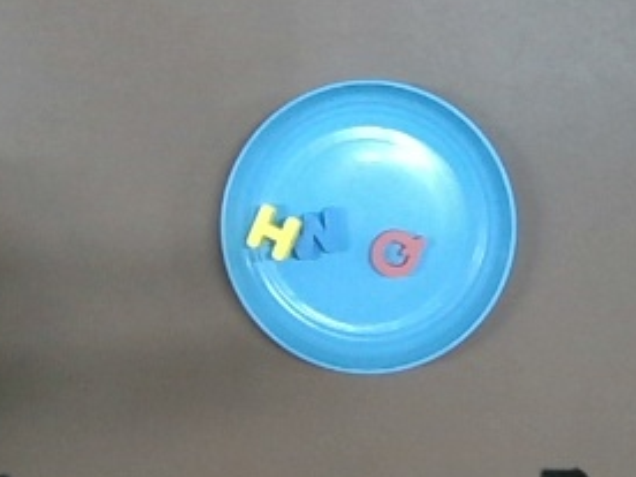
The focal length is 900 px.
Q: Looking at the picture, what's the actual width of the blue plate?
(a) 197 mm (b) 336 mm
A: a
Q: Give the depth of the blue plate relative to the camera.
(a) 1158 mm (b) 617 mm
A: b
